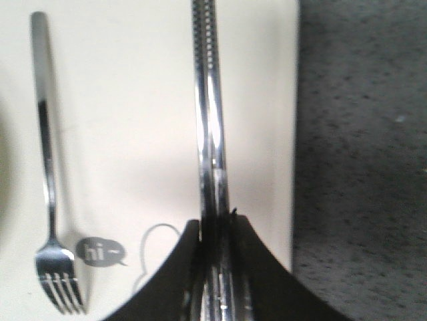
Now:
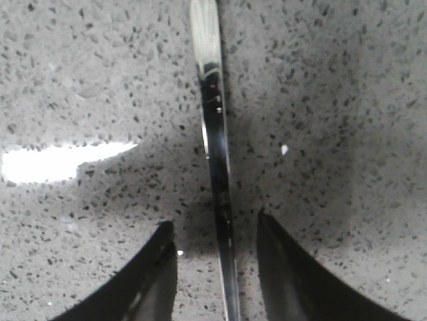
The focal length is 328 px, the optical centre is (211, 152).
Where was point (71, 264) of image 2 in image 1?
out of view
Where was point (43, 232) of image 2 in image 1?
out of view
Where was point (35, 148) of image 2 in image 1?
out of view
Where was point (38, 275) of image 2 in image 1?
out of view
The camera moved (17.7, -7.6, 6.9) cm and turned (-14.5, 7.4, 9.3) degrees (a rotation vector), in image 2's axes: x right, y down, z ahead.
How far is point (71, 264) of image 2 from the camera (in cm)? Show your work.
Same point in image 1: out of view, so can't triangulate
Estimated depth ≈ 13.0 cm
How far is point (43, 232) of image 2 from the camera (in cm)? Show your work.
Same point in image 1: out of view, so can't triangulate
Estimated depth ≈ 12.6 cm
